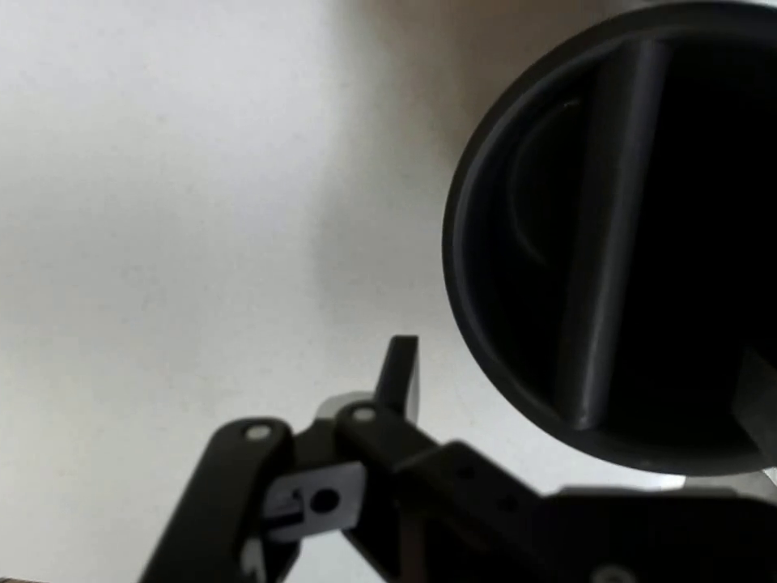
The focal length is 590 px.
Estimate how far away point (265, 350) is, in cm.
40.3
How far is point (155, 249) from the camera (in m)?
0.38
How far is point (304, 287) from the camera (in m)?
0.39
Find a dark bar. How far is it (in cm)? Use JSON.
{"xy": [626, 98], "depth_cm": 20.4}
